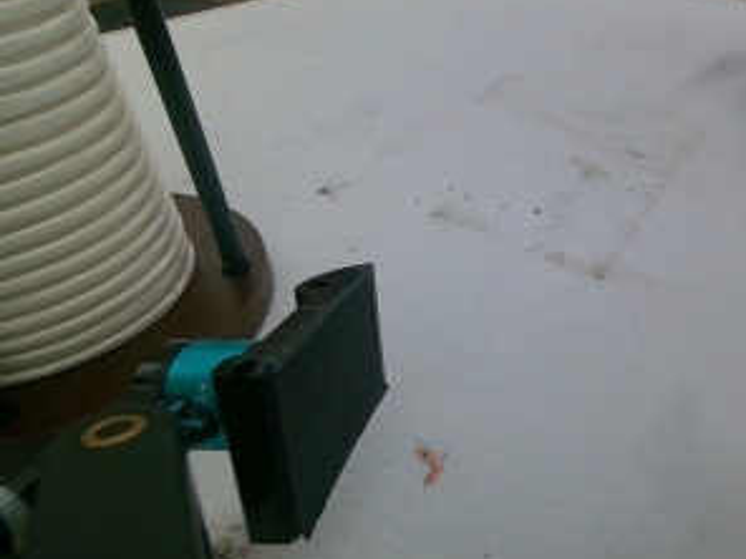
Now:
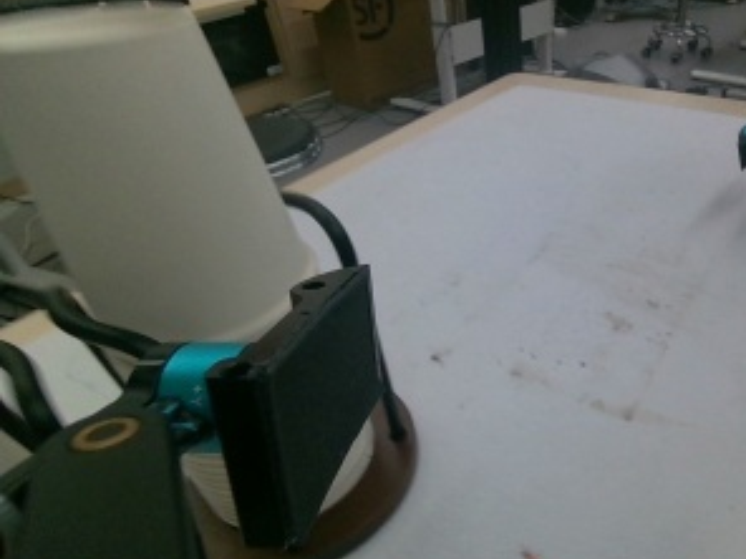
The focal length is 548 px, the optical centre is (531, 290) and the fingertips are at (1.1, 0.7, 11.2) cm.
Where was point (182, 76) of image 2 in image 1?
out of view
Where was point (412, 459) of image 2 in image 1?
[255, 302]
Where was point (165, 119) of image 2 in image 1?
out of view
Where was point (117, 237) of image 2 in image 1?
out of view
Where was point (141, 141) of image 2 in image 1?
out of view
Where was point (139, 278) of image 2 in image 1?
out of view
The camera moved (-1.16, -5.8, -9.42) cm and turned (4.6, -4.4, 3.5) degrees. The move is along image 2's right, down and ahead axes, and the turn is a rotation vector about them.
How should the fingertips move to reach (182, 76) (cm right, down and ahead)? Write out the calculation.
In image 1: out of view, so can't triangulate
Depth ≈ 14.8 cm
Right of the camera = (x - centre x) * depth / focal length = (182 - 531) * 14.8 / 548 = -9.4 cm
Down from the camera = (y - centre y) * depth / focal length = (76 - 290) * 14.8 / 548 = -5.8 cm
From the fingertips = (right, down, depth) - fingertips = (-9.4, -5.8, 14.8) - (1.1, 0.7, 11.2) = (-10.5, -6.5, 3.6) cm
Between the fingers? no
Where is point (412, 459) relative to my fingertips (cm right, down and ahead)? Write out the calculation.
In image 1: (255, 302)
Lens distortion: small
Corrected for the turn = (255, 302) rotated by (-4.6, 4.4, -3.5) degrees = (307, 360)
Disparity in x = 307 - 412 = -105 px
Pixels from centre = 307 - 531 = -224 px
Depth = (focal length * move right - pixels from centre * move ahead) / disparity = (548 * (-1.16) - (-224) * (-9.42)) / (-105) = (-635.68 - 2110.08) / (-105) = -2745.76 / (-105) = 26.2 cm
Right of the camera ≈ -5.8 cm
Down from the camera ≈ 8.2 cm
From the fingertips = (right, down, depth) - fingertips = (-5.8, 8.2, 26.2) - (1.1, 0.7, 11.2) = (-6.9, 7.5, 15.0) cm
Between the fingers? no
